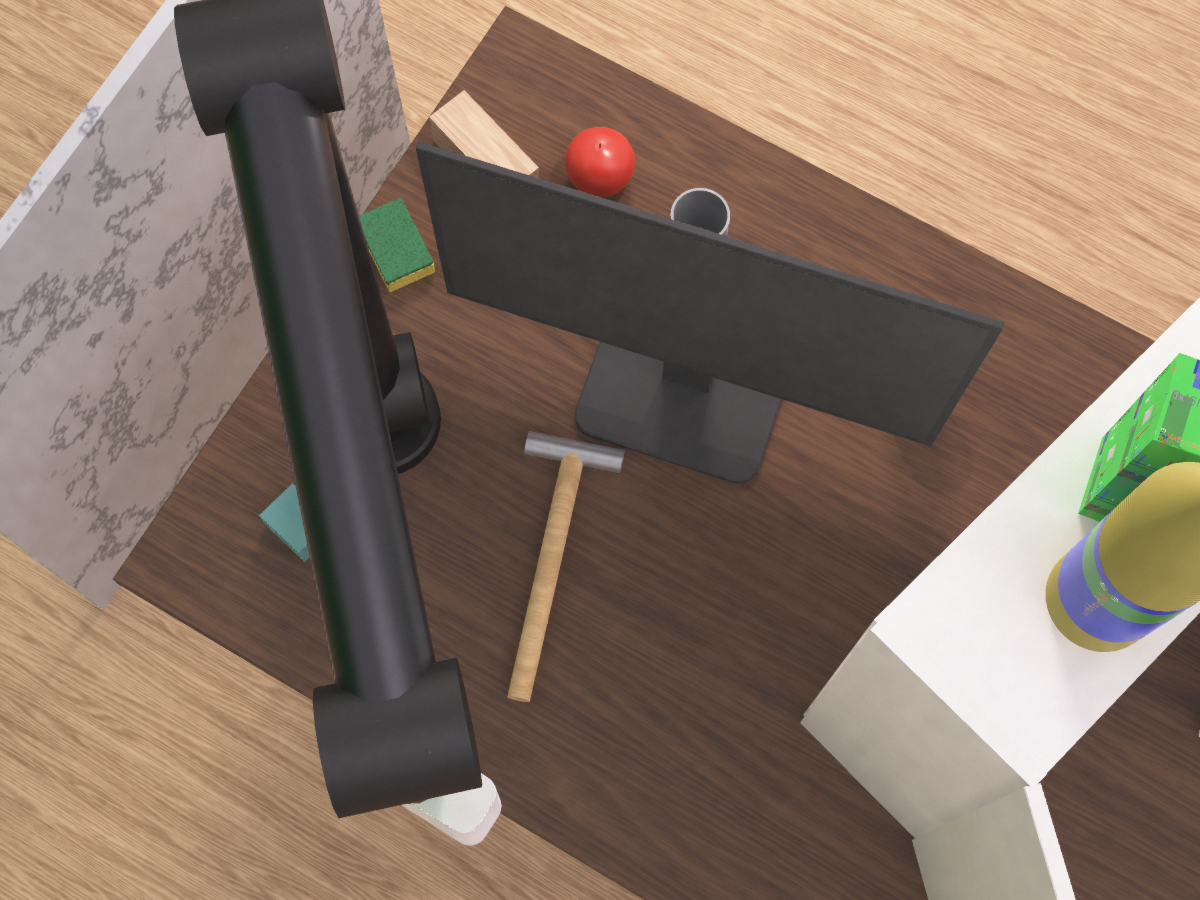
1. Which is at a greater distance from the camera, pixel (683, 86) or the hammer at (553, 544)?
pixel (683, 86)
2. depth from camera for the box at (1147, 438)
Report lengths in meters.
1.23
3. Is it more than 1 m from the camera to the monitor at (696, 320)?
yes
